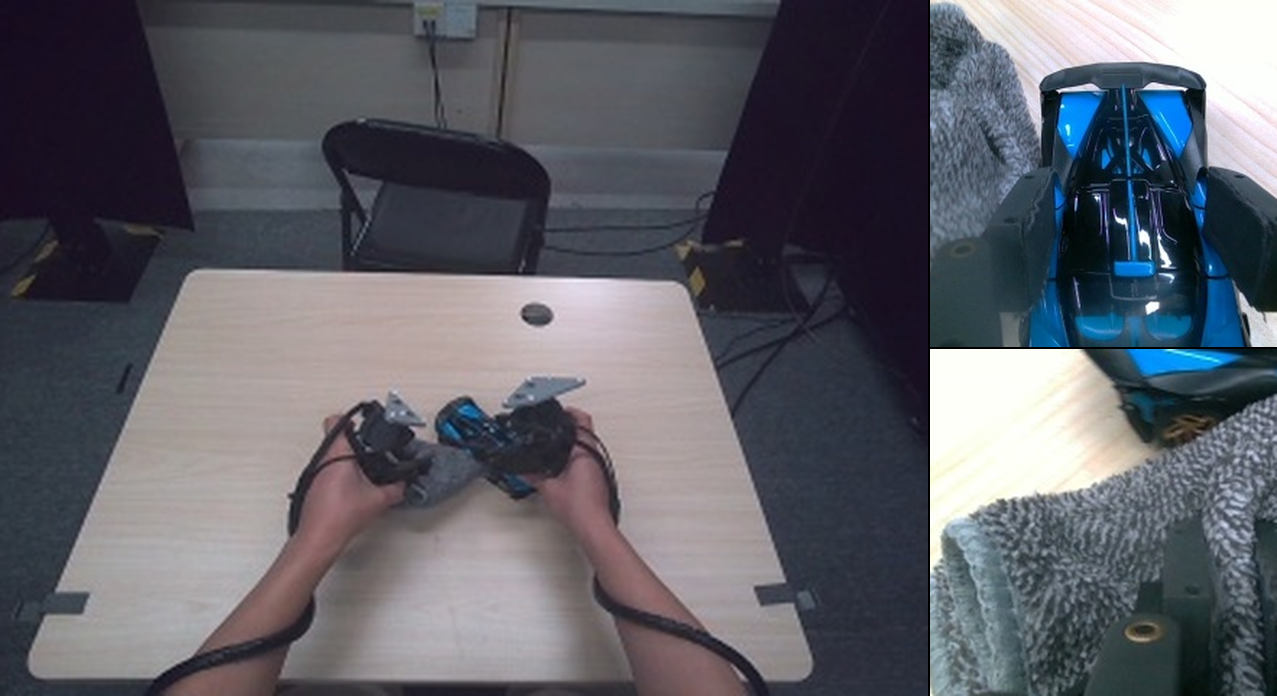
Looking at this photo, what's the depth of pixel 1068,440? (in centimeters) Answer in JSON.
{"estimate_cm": 15.2}
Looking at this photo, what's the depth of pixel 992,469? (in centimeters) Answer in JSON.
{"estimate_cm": 15.1}
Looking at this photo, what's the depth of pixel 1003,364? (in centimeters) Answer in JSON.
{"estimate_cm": 16.7}
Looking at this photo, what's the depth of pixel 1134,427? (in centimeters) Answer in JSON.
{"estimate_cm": 12.4}
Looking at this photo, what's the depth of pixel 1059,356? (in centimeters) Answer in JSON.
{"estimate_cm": 16.6}
